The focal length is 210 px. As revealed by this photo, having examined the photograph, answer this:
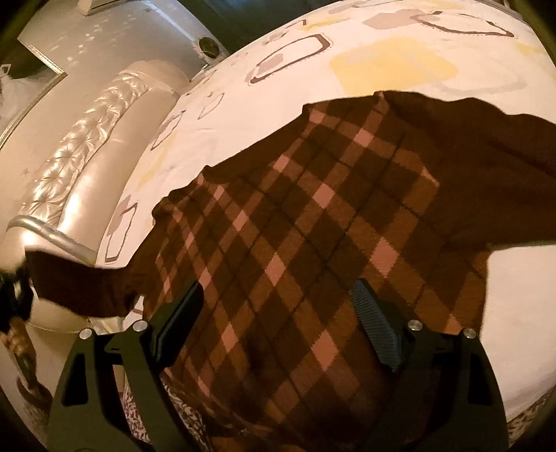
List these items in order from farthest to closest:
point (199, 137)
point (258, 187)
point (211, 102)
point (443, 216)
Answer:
point (211, 102) > point (199, 137) > point (258, 187) > point (443, 216)

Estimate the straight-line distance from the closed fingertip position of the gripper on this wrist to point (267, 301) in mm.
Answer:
42

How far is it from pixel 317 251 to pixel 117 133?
51.78 inches

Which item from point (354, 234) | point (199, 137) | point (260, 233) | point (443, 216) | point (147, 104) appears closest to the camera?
point (443, 216)

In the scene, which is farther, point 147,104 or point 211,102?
point 147,104

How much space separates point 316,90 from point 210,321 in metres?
0.334

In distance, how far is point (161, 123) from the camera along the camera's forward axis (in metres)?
1.095

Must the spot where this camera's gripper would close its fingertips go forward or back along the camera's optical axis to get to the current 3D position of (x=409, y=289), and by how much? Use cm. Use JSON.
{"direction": "back", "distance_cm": 2.2}

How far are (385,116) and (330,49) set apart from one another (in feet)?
1.039

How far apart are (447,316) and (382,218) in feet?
0.269

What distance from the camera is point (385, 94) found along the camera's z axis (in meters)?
0.178

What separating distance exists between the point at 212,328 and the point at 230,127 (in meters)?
0.355

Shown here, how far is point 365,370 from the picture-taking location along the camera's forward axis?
0.098 m

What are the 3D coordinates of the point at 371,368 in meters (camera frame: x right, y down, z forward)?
(0.056, 0.085, 0.097)

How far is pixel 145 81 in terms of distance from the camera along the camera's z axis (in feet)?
3.492

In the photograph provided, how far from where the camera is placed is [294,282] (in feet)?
0.516

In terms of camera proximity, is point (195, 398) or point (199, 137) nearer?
point (195, 398)

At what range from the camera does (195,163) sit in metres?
0.399

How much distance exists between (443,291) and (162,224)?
38.3cm

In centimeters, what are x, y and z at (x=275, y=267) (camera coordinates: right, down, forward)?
(-0.2, 3.6, 17.3)

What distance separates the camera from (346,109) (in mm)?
205

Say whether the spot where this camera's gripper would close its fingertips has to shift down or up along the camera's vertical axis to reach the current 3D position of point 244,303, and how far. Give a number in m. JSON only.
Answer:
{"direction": "down", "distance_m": 0.031}

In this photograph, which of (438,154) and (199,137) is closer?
(438,154)

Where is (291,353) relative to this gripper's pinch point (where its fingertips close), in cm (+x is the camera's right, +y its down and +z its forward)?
(0.8, 5.4, 0.1)

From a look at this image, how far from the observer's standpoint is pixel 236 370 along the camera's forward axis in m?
0.144

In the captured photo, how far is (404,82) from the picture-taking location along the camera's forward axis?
18.4 cm

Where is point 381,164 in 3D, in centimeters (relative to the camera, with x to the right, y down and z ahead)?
(8.6, -4.9, 15.8)
